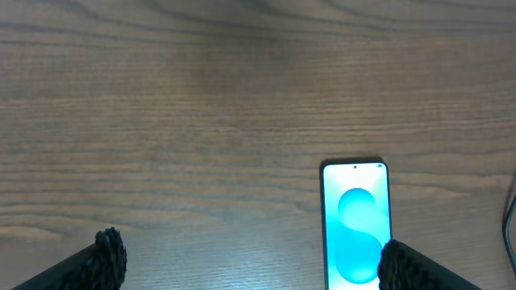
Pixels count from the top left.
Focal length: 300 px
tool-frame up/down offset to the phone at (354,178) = down 96 millimeters
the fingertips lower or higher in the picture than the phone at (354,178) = lower
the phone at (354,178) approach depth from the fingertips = 209 millimeters
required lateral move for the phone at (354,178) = right
